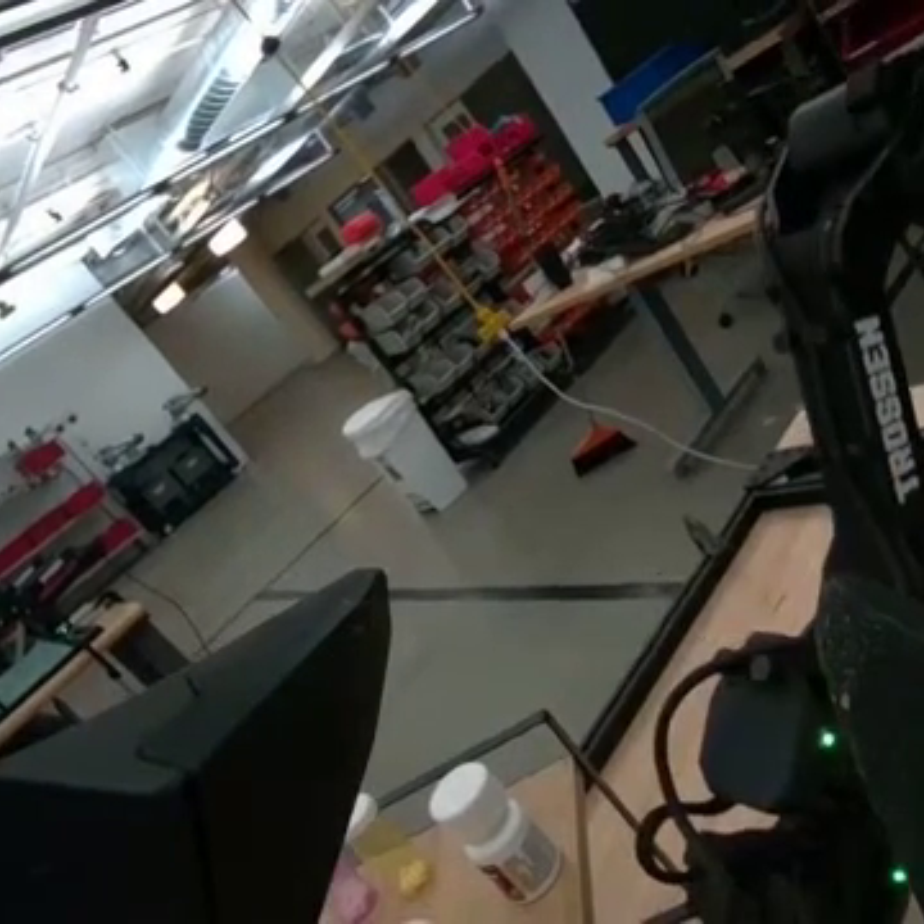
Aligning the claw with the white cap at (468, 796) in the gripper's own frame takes 4.7 centimeters to the left and 22.2 centimeters down.
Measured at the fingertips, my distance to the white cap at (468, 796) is 31.4 centimeters.
